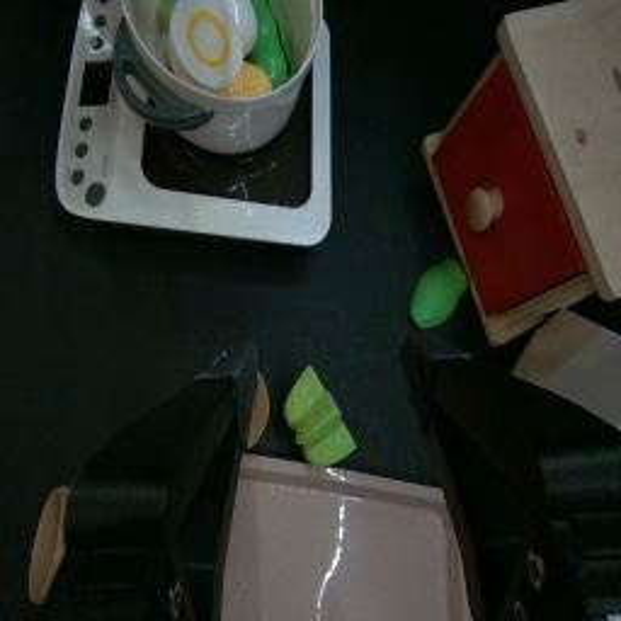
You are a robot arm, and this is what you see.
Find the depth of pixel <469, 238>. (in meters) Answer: It's roughly 0.288m from the lens.
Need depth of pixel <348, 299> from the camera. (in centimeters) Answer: Depth: 28.1cm.
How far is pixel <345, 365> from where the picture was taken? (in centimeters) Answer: Looks like 27.0cm.
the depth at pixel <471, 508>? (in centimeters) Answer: Roughly 10.5cm.
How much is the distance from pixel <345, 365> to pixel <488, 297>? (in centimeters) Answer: Best guess: 11.5cm.
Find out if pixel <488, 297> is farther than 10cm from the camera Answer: yes
